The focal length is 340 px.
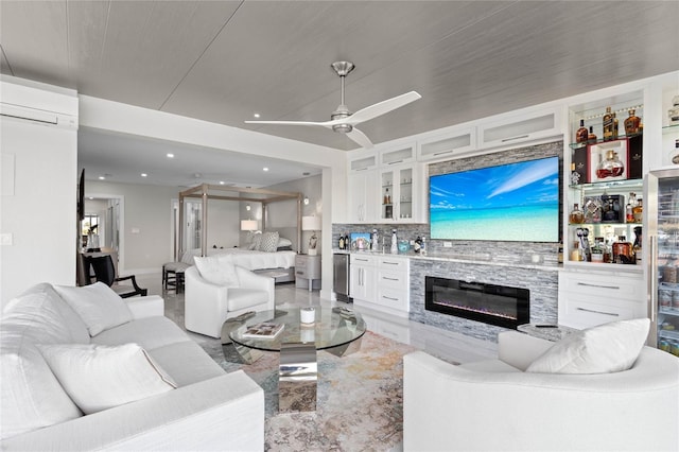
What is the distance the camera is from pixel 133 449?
1.02 metres

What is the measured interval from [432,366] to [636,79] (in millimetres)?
3283

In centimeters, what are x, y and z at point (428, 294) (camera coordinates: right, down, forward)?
(116, 89, 444)

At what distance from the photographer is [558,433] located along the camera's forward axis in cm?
112

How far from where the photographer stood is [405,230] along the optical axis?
5379 millimetres

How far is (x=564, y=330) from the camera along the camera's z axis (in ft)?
8.84

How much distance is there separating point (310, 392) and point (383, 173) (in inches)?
151

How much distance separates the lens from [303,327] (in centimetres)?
272

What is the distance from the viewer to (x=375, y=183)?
18.1ft

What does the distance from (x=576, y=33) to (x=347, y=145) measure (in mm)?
3567

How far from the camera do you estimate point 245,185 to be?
10188 millimetres

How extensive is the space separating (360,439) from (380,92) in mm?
2889

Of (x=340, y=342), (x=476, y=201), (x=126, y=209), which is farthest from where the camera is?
(x=126, y=209)

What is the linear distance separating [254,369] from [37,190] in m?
2.50

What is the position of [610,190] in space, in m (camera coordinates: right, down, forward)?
(2.67, -0.35, 3.34)

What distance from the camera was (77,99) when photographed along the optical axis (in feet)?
10.7

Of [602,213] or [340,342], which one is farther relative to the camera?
[602,213]

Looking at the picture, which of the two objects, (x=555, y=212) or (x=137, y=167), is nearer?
(x=555, y=212)

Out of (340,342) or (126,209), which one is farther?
(126,209)

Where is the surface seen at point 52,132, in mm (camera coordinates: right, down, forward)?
(-2609, -854, 3088)

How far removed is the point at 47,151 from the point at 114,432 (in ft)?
10.2

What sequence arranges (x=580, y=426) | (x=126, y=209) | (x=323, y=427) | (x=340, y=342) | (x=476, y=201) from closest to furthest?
1. (x=580, y=426)
2. (x=323, y=427)
3. (x=340, y=342)
4. (x=476, y=201)
5. (x=126, y=209)

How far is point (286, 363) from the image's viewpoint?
7.17 feet
